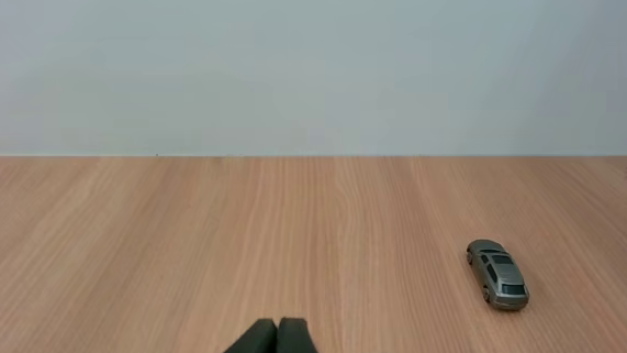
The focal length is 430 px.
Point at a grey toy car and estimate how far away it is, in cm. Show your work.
Pixel: (499, 276)
Endpoints: (480, 282), (516, 266)
Span in pixels = √((516 − 480)² + (282 − 266)²) = 39 px
True span ≈ 2.7 cm
Depth = focal length × true span / span in pixels = 430 × 2.7 / 39 = 29.8 cm
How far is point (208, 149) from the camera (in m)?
0.481
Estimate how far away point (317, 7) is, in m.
0.398
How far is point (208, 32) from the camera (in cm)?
40.9
